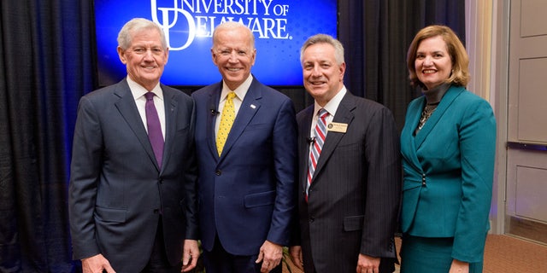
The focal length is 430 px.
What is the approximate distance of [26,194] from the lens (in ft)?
11.0

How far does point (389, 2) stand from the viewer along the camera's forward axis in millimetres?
4270

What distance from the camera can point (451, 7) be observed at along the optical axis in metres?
4.46

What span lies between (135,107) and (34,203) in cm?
223

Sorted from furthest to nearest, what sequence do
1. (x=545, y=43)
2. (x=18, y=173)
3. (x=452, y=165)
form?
(x=545, y=43)
(x=18, y=173)
(x=452, y=165)

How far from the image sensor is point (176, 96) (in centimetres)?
192

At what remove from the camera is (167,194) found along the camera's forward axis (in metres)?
1.80

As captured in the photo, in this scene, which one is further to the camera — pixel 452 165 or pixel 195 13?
pixel 195 13

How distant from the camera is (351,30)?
4.19m

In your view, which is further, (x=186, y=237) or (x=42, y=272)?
(x=42, y=272)

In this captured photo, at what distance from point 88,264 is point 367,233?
113 cm

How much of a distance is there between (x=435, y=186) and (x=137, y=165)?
3.97ft

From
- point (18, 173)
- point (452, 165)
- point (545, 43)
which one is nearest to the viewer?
point (452, 165)

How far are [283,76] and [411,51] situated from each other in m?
1.97

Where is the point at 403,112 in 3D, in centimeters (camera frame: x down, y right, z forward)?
(-25, 131, 435)

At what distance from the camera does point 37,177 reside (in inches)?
136

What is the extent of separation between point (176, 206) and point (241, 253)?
1.14 feet

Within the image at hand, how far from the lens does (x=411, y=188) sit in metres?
1.81

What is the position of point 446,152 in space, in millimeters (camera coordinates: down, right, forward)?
(62, 682, 1702)

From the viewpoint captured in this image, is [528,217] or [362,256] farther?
[528,217]

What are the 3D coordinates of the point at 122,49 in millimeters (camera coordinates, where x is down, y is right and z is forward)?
(-364, -634, 1813)

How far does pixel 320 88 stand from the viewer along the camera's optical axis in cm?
188

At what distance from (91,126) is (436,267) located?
1508 mm
